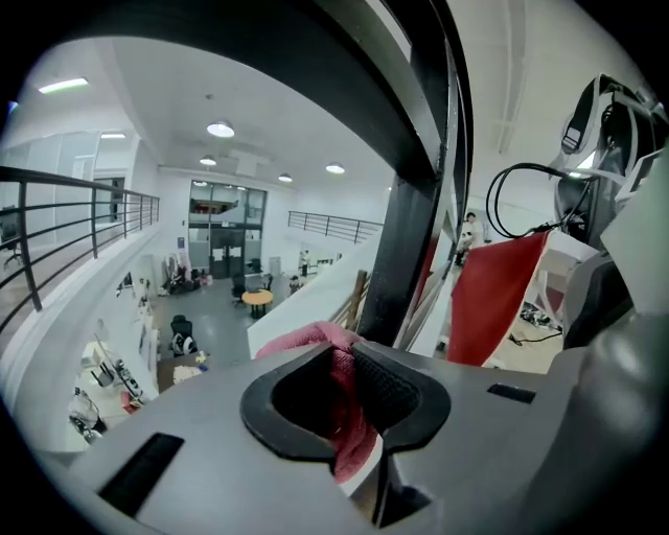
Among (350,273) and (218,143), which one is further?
(218,143)

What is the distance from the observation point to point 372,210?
5.443 m

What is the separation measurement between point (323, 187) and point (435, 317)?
703.3cm

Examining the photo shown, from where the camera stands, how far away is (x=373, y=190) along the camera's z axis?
5.355 meters

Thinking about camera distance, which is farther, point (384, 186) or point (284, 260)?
point (284, 260)

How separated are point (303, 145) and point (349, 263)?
15.818 ft

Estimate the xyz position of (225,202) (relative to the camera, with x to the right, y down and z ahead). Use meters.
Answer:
(-5.291, -2.961, 6.035)

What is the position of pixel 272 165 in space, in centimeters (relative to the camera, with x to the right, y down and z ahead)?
(-302.1, -447.3, 599.1)

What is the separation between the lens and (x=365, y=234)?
5623 millimetres

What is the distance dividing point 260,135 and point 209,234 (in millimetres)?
4758

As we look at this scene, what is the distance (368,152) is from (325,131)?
1481 millimetres

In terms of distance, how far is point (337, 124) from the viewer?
3.535 metres

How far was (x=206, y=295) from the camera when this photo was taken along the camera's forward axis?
525.5 centimetres

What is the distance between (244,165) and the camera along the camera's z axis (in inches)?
176.60

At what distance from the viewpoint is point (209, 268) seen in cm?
622.6

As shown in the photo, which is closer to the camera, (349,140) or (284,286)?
(349,140)

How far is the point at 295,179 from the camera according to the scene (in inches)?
282.50

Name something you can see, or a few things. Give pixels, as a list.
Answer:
- cloth (309, 336)
